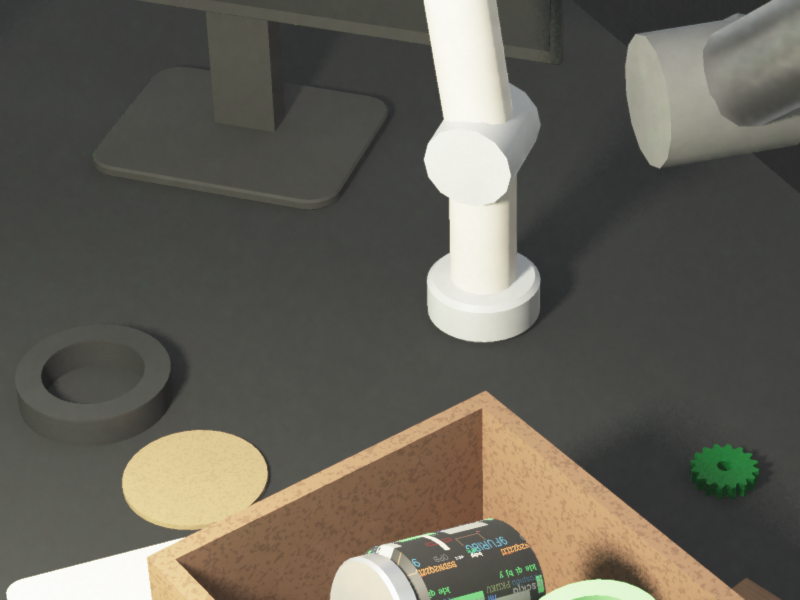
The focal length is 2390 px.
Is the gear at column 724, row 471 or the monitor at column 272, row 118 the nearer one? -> gear
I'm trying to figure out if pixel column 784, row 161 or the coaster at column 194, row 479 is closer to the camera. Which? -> coaster at column 194, row 479
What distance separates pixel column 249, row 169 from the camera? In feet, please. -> 6.5
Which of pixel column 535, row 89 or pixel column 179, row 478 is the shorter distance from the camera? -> pixel column 179, row 478
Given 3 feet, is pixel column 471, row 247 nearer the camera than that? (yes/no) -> No.
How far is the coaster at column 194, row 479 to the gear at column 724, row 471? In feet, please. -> 1.2
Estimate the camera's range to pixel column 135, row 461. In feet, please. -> 5.6
